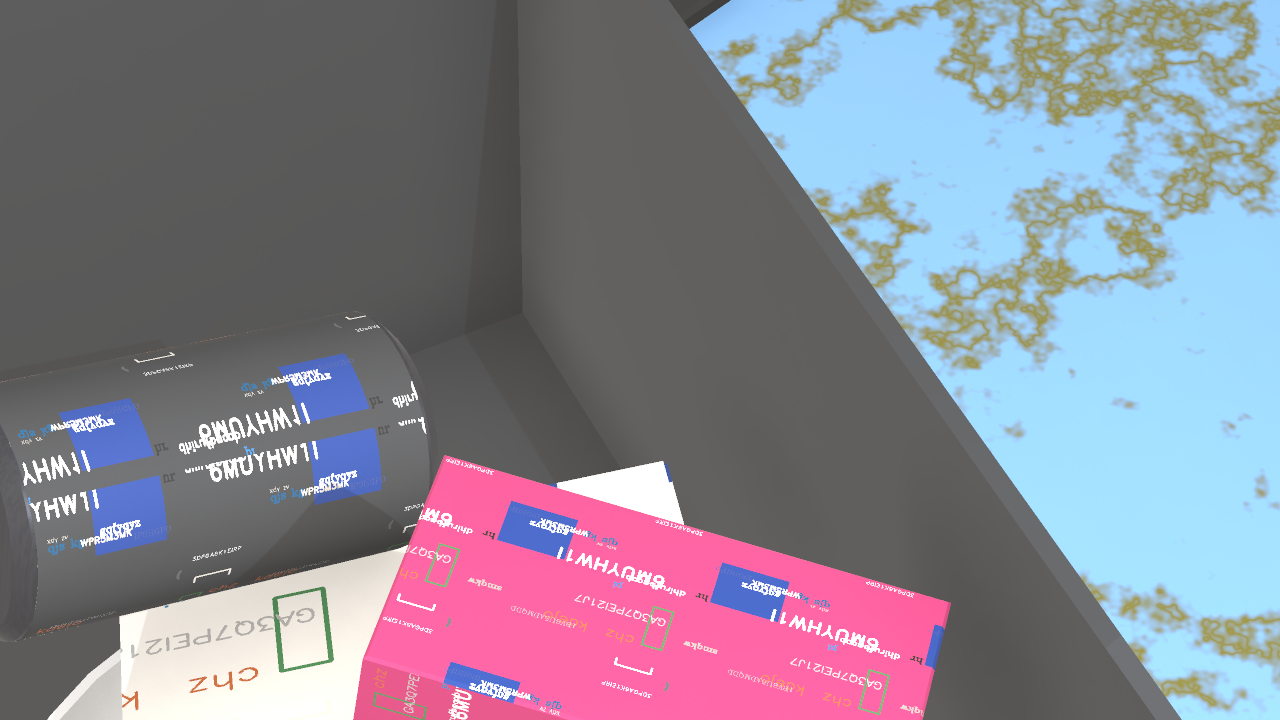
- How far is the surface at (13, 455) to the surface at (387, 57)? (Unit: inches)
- 8.2 in.
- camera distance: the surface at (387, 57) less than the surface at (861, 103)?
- Yes.
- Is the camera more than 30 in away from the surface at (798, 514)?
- Yes.
